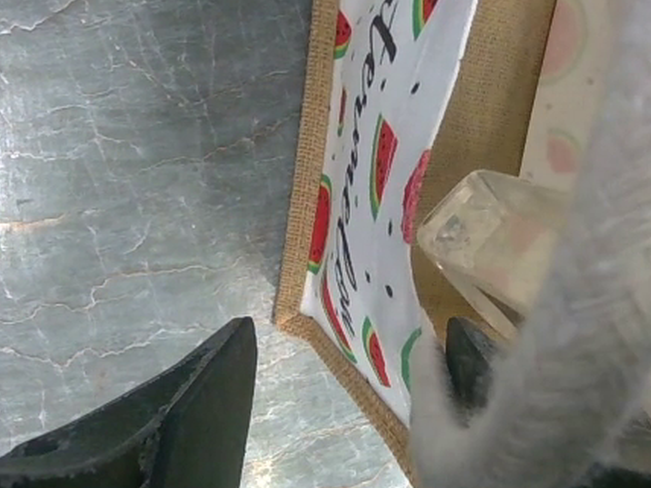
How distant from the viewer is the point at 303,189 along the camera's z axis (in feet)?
0.927

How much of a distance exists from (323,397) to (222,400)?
22.4 cm

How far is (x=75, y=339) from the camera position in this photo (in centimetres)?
27.3

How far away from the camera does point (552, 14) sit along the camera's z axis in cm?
30.0

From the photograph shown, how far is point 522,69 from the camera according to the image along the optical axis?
11.99 inches

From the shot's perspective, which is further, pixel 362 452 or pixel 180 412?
pixel 362 452

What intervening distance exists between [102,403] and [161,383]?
8.12 inches

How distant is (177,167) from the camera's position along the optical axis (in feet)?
0.870

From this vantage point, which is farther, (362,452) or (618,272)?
(362,452)

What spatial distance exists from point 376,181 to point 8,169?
0.524 feet

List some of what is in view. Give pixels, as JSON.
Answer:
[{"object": "clear bottle", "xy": [501, 233]}]

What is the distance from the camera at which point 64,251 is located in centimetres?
26.0

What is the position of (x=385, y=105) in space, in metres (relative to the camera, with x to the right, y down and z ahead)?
(0.017, -0.039, 0.168)

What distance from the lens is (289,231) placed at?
0.289 m

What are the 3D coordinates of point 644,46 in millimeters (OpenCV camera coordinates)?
(37, -23, 67)

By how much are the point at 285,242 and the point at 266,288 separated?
26 mm

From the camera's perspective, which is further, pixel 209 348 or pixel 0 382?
pixel 0 382

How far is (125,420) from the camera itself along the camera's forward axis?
3.39 inches
